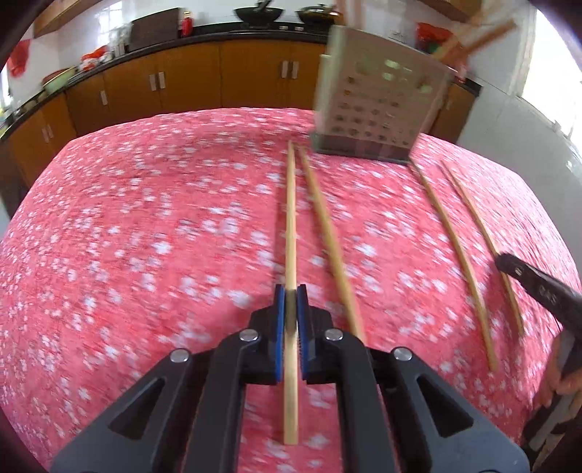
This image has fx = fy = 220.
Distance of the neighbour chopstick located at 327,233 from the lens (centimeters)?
15.6 centimeters.
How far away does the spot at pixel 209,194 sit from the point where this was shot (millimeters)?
175 millimeters.
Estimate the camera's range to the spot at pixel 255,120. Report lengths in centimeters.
26.9 centimeters.
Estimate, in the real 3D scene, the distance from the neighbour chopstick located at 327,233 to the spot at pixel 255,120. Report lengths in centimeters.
20.6 centimeters.
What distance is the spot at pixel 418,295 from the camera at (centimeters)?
13.5 centimeters.
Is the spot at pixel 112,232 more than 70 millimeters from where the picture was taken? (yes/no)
Yes.
